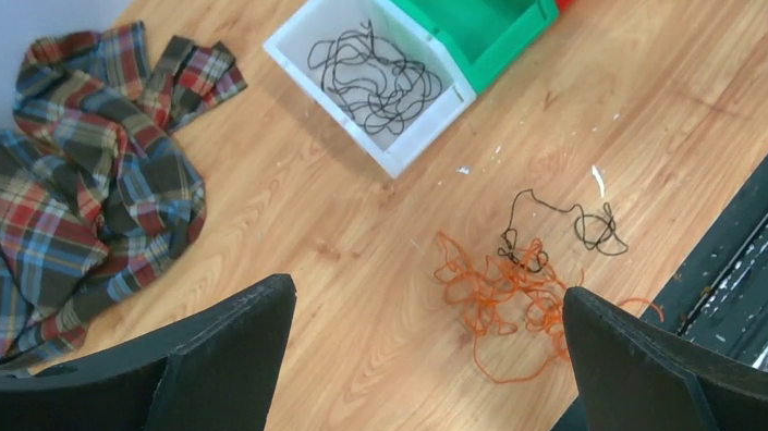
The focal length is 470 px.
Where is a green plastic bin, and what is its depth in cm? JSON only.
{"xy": [483, 5], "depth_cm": 52.1}
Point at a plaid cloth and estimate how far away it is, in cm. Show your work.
Pixel: (82, 191)
Opposite edges: (22, 366), (128, 25)
Apparent size = sqrt((128 - 22)^2 + (366 - 25)^2) = 357 px
Actual size ≈ 41.3 cm
Depth = focal length * actual size / apparent size = 470 * 41.3 / 357 = 54.4 cm
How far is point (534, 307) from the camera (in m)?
0.462
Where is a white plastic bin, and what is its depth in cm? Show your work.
Pixel: (348, 3)
Opposite edges: (307, 2), (439, 133)
Apparent size = sqrt((439 - 307)^2 + (133 - 2)^2) = 186 px
Actual size ≈ 18.6 cm
Depth = focal length * actual size / apparent size = 470 * 18.6 / 186 = 47.0 cm
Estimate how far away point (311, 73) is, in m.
0.508
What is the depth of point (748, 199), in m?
0.454
